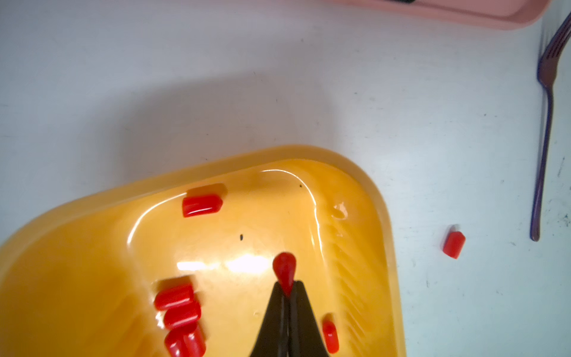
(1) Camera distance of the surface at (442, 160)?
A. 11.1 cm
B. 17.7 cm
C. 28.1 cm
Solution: B. 17.7 cm
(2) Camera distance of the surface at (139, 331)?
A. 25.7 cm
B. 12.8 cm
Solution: B. 12.8 cm
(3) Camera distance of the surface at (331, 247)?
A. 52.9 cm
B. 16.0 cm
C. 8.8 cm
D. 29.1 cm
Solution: B. 16.0 cm
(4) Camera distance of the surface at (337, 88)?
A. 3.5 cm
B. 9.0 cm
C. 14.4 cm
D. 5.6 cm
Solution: C. 14.4 cm
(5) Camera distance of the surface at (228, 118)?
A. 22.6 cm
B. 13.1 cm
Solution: B. 13.1 cm
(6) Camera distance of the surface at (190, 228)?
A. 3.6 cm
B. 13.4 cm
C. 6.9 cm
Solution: B. 13.4 cm
